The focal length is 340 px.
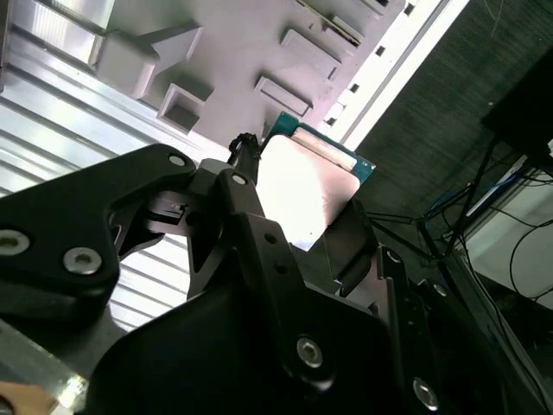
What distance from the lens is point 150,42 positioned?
0.678 ft

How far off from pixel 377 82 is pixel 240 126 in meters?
0.14

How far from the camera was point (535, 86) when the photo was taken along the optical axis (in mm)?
1062

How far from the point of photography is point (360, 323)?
0.09 metres

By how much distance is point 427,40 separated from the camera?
0.31 meters

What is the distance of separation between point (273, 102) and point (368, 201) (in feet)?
3.57

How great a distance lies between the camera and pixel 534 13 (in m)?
0.98

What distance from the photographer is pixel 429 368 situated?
0.07 meters

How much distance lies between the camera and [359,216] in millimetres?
139

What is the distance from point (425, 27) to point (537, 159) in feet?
3.00

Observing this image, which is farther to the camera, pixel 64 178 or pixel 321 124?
pixel 321 124

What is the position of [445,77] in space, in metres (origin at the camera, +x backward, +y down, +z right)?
(-1.090, -0.409, 0.546)

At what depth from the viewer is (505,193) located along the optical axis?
1.16 metres

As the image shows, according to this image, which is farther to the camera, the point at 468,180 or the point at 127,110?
the point at 468,180

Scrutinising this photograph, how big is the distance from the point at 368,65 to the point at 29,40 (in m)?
0.33

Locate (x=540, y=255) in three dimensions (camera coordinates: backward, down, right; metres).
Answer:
(-1.309, 0.196, 1.025)

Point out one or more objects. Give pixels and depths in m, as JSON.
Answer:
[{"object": "cpu", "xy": [304, 177], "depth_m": 0.142}]

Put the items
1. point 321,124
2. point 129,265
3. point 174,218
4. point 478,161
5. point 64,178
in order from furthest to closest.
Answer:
point 478,161
point 129,265
point 321,124
point 174,218
point 64,178
